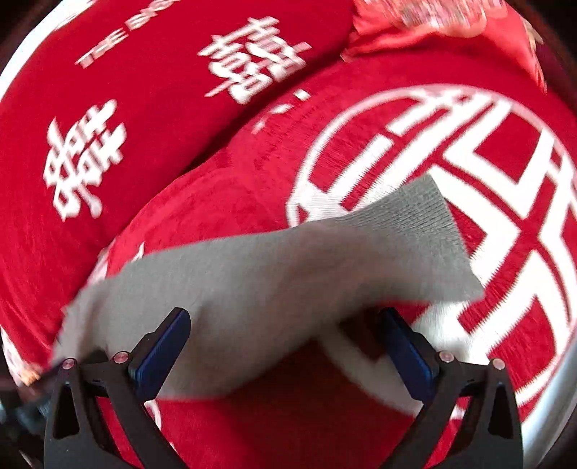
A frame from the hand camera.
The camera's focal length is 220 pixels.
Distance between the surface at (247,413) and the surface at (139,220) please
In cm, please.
approx 31.5 centimetres

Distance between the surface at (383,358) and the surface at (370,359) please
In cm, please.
approx 0.7 centimetres

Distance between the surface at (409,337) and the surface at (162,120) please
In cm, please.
approx 38.0 centimetres

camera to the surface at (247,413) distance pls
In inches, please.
The depth is 3.9 inches.

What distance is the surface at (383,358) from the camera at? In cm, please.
About 9.5 centimetres from the camera.

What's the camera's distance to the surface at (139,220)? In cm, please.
29.5 centimetres.

